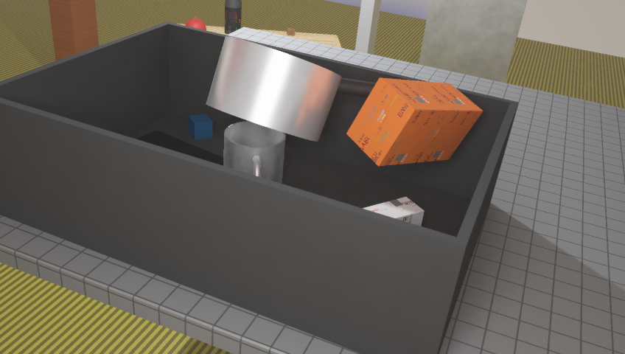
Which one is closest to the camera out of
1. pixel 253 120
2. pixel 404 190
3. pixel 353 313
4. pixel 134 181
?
pixel 353 313

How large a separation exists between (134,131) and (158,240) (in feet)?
1.264

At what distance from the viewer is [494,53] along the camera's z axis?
211.2cm

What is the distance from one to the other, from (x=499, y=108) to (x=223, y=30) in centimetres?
184.3

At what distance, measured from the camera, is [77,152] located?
68.6 centimetres

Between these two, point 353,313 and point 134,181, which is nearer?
point 353,313

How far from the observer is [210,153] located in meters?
0.975

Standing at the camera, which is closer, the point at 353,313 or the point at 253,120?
the point at 353,313

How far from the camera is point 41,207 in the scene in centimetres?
75.5

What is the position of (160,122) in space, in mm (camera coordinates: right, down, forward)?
(-272, -97, 1075)

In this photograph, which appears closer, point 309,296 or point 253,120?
point 309,296

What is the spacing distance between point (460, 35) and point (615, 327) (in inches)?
62.09

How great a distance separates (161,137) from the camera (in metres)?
1.008

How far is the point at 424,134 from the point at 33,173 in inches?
19.10

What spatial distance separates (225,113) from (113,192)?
403 mm

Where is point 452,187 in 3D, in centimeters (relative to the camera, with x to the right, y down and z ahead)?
(22.1, 1.7, 94.8)

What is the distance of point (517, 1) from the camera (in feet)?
6.597

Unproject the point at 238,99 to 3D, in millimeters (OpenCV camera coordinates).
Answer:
(-94, -98, 766)

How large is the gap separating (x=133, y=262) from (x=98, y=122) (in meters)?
0.301

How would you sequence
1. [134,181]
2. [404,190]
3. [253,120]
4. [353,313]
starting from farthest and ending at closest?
[404,190] → [253,120] → [134,181] → [353,313]

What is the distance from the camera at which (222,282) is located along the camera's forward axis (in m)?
0.681

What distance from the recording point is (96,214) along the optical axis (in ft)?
2.357

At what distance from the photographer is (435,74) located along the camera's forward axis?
1448 mm
